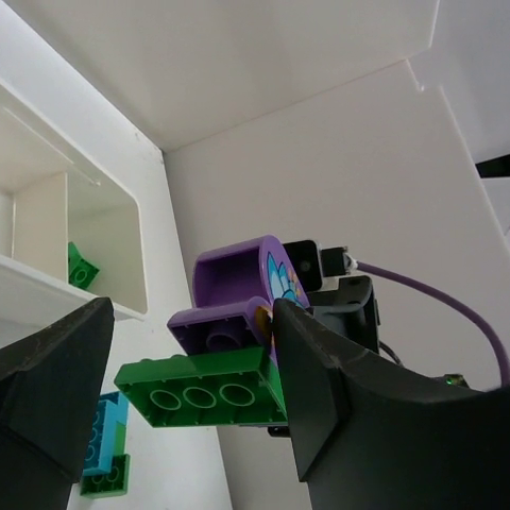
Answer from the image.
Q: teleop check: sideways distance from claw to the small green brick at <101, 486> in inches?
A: 3.8 inches to the left
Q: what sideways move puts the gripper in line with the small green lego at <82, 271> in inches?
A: 4.8 inches to the left
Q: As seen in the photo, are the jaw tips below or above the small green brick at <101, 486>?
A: above
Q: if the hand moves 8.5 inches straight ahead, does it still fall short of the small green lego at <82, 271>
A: no
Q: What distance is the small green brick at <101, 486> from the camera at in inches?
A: around 14.9 inches
